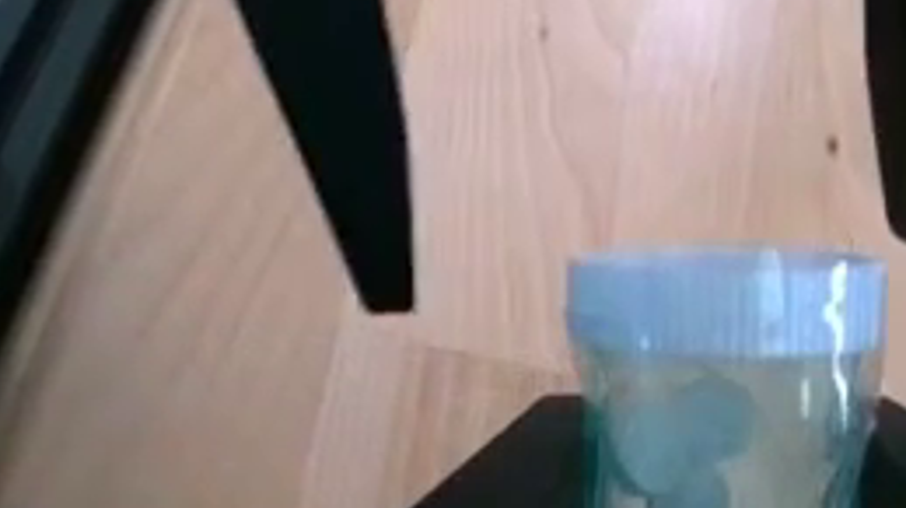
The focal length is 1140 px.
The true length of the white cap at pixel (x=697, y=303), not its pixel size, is 1.0 inches.
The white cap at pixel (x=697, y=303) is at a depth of 3.4 inches.
